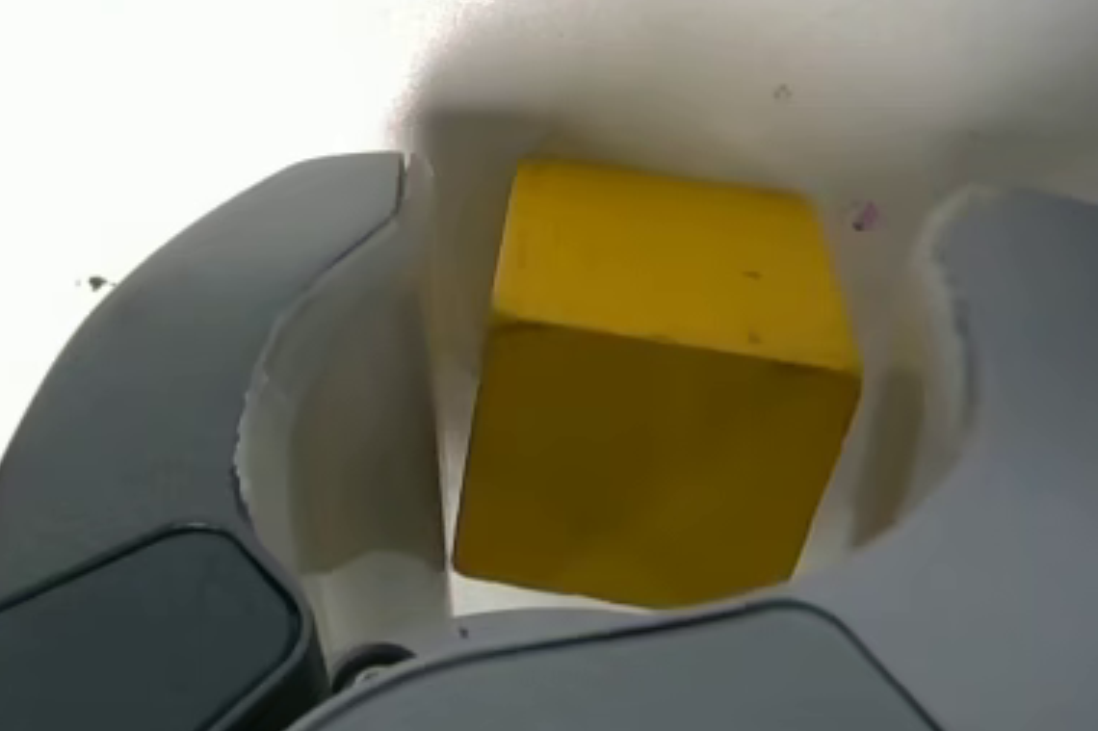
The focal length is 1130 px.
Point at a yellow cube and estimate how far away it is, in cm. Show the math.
Position in the image: (657, 414)
Opposite edges: (482, 365), (850, 420)
Apparent size = √((850 − 482)² + (420 − 365)²) = 372 px
Real size ≈ 3.8 cm
Distance from the camera = focal length × real size ÷ apparent size = 1130 × 3.8 ÷ 372 = 11.5 cm
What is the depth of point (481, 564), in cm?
13.1
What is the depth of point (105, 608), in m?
0.071
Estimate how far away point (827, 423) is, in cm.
11.6
